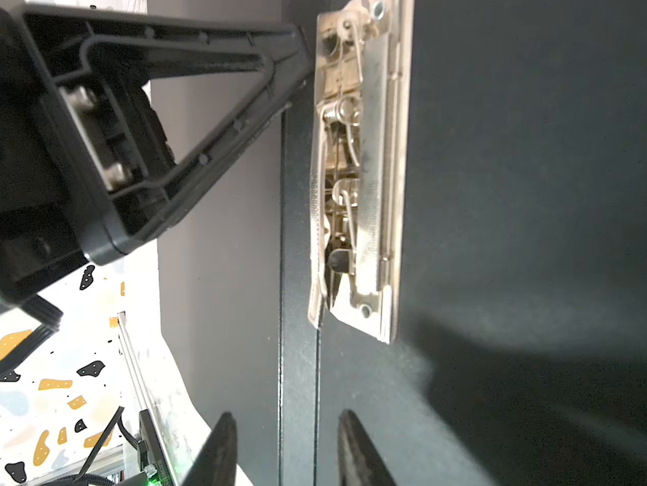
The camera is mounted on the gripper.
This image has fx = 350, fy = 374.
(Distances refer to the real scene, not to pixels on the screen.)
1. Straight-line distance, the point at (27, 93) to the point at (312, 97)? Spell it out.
Eight centimetres.
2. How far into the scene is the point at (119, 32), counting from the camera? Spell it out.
Nine centimetres.
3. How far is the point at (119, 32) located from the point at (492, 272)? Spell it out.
Twelve centimetres.
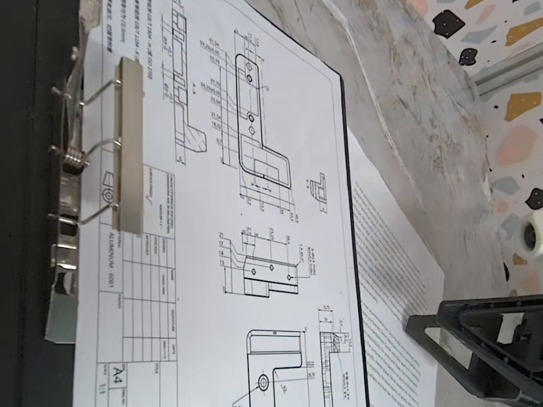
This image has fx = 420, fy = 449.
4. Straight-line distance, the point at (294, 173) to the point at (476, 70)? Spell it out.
Sixty-one centimetres.
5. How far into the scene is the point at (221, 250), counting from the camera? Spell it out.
Twenty-two centimetres.
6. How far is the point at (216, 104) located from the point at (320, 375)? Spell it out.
Seventeen centimetres.
